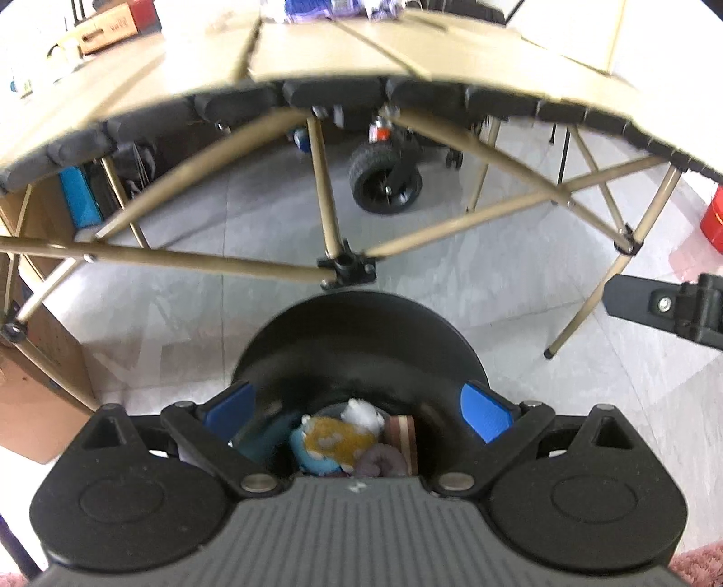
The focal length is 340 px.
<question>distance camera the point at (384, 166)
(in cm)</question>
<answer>Around 71 centimetres</answer>
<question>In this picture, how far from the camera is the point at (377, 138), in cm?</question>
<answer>Around 83 centimetres</answer>
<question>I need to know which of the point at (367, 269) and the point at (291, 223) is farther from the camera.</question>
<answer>The point at (291, 223)</answer>
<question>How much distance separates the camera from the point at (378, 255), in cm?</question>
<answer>Around 29 centimetres</answer>
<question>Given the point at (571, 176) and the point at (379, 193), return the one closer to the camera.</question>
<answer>The point at (379, 193)</answer>
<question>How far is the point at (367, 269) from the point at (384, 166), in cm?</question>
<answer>Around 51 centimetres</answer>
